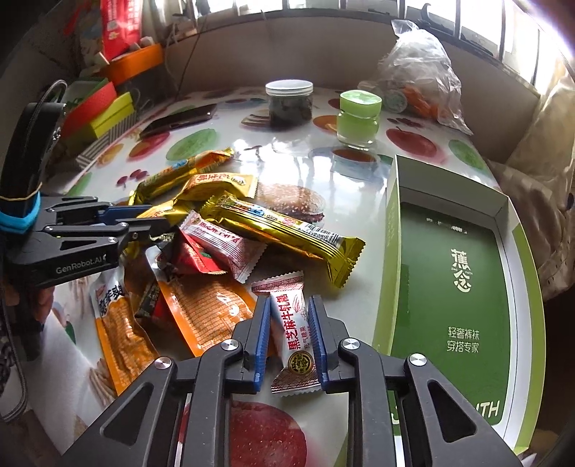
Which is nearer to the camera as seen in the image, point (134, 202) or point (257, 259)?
point (257, 259)

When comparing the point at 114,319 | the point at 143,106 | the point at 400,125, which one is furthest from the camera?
the point at 143,106

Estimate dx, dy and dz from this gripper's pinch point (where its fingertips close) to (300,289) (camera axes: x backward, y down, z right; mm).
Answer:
(-2, -10, 7)

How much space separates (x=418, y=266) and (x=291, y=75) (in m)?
0.534

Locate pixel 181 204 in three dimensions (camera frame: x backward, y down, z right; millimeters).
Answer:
(-189, -37, -99)

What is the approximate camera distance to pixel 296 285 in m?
0.134

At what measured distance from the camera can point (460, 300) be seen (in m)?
0.125

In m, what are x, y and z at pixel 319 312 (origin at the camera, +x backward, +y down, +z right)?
(-0.098, 0.032, 0.015)

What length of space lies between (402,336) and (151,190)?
0.262 meters

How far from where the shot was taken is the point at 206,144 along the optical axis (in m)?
0.274

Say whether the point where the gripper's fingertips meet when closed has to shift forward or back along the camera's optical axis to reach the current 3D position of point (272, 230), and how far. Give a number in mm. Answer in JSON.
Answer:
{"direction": "forward", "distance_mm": 19}

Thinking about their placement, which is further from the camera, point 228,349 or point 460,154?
point 460,154

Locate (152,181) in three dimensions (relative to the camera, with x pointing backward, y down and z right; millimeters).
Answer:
(-199, -67, -145)

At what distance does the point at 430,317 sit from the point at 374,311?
1.68 inches

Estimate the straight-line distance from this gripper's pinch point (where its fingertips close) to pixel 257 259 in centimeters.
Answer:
4.2

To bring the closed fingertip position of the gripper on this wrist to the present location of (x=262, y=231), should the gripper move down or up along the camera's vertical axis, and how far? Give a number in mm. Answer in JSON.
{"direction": "up", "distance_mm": 45}

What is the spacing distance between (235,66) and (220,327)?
24.49 inches

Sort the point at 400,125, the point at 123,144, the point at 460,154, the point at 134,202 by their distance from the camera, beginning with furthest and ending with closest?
the point at 123,144
the point at 400,125
the point at 460,154
the point at 134,202

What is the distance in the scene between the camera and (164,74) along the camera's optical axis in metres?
0.450

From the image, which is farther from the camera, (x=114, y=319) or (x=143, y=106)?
(x=143, y=106)

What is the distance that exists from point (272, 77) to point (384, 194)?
47.5cm

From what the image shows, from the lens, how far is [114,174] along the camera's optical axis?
0.265 metres

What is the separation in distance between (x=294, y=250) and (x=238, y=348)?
84 mm

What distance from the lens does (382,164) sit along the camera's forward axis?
22.5cm

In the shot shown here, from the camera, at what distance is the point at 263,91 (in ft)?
1.375

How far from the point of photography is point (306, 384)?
3.74 inches

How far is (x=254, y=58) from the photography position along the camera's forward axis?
41.6 cm
